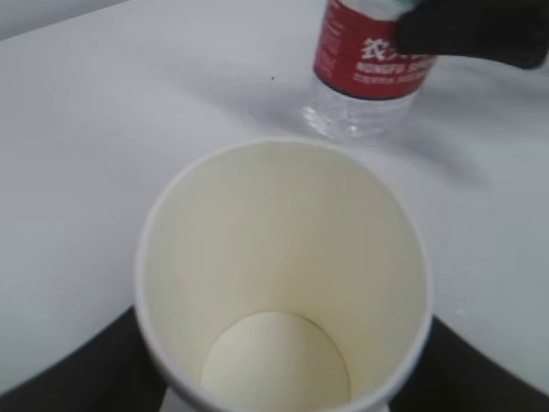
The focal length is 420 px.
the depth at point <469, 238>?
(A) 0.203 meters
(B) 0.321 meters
A
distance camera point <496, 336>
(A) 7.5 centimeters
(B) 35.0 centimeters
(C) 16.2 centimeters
C
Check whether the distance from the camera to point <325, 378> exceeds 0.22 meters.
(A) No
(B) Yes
A
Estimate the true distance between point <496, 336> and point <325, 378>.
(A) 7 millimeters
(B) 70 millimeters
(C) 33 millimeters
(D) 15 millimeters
B
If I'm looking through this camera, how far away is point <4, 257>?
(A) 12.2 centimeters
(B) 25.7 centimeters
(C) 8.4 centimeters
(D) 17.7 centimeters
D
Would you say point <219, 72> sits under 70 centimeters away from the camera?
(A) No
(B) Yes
B
